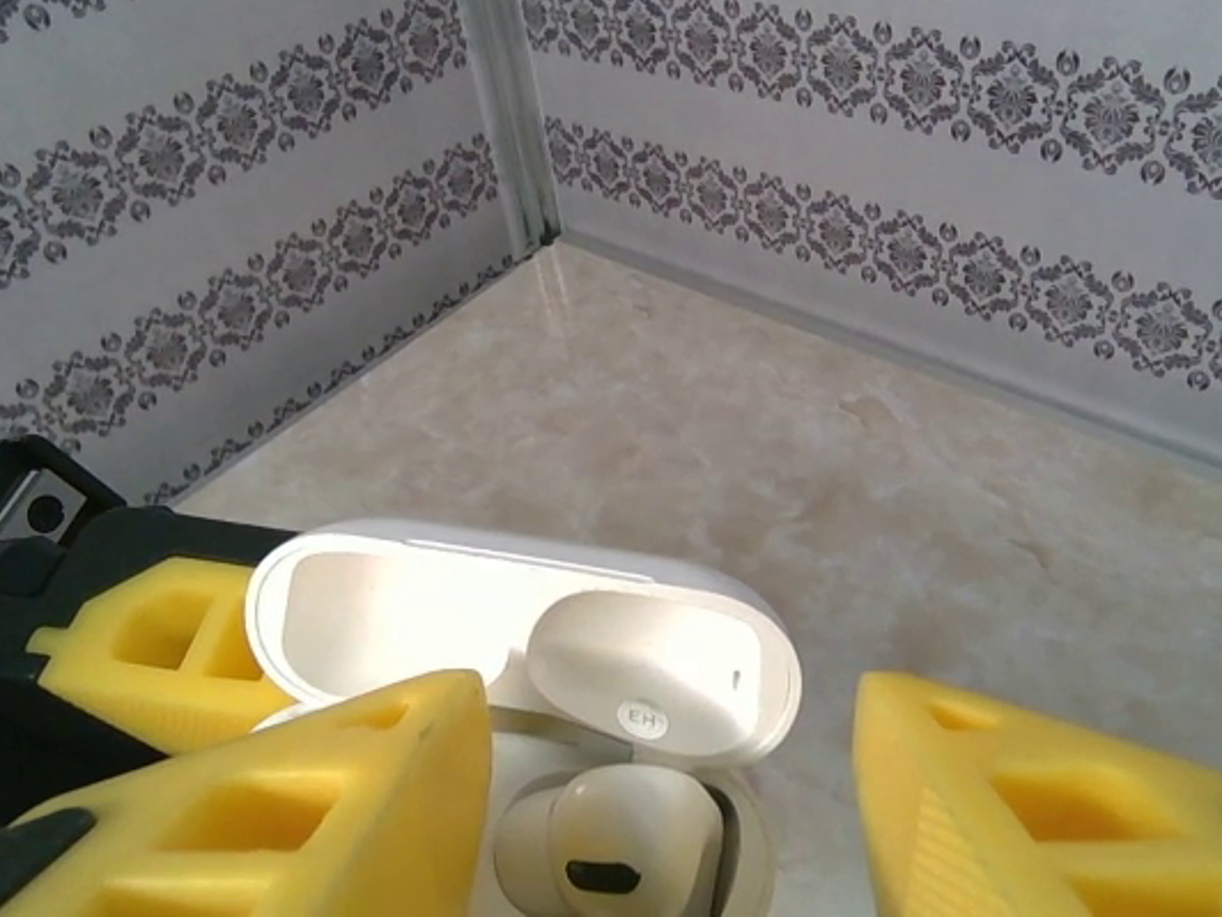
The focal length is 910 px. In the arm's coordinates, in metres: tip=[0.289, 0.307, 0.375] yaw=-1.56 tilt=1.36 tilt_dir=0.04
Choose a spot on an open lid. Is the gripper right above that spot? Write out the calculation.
Open lid: pixel (527, 642)
Where the gripper would land: (672, 727)
Error right in the image ~ -0.015 m
Error up in the image ~ 0.007 m
Image right, in the arm's axes = (cos(yaw), sin(yaw)) = (cos(-1.56), sin(-1.56)) = (0.011, -1.000)
Image up, in the arm's axes = (-sin(yaw), cos(yaw)) = (1.000, 0.011)
Move = error right * image right + error up * image up = -0.015 * (0.011, -1.000) + 0.007 * (1.000, 0.011) = (0.007, 0.015) m
Goal = tip + move = (0.289, 0.307) + (0.007, 0.015) = (0.296, 0.322) m
Length of the move = sqrt(0.007**2 + 0.015**2) = 0.017 m
Lined up (within 0.02 m)? 0.017 < 0.02, so yes
